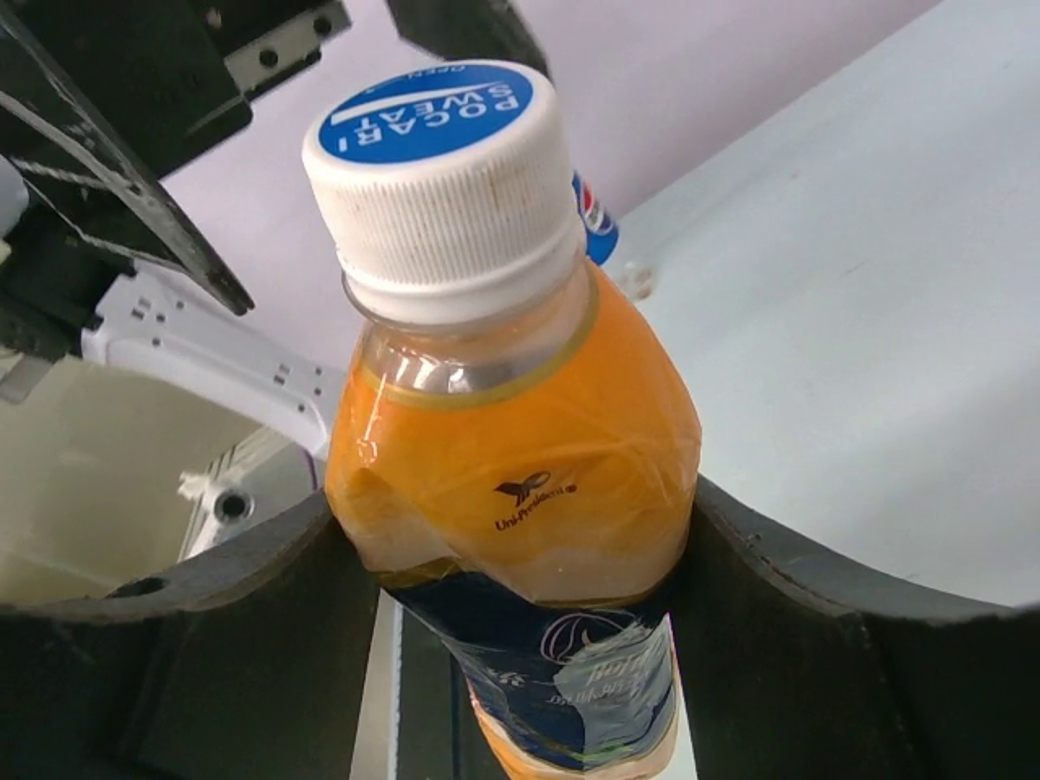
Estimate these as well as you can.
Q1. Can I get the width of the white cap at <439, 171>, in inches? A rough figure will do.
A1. 1 inch

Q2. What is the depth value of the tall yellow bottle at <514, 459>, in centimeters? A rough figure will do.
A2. 8 centimeters

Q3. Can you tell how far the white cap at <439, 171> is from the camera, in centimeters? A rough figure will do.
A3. 6 centimeters

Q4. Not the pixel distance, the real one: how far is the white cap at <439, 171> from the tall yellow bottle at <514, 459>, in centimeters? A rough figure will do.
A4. 4 centimeters

